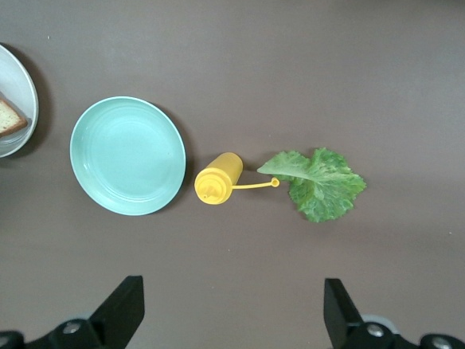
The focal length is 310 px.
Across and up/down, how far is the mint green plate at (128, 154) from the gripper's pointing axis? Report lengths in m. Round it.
Left 0.20 m, up 0.05 m

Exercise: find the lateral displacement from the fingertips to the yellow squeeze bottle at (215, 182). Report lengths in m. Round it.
Left 0.04 m

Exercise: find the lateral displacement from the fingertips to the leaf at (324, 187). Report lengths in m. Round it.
Right 0.12 m

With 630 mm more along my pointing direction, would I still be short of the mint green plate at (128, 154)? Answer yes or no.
No

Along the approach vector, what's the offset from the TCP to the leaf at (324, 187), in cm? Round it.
33 cm

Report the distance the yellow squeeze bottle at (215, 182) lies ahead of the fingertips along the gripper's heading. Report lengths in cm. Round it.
21 cm

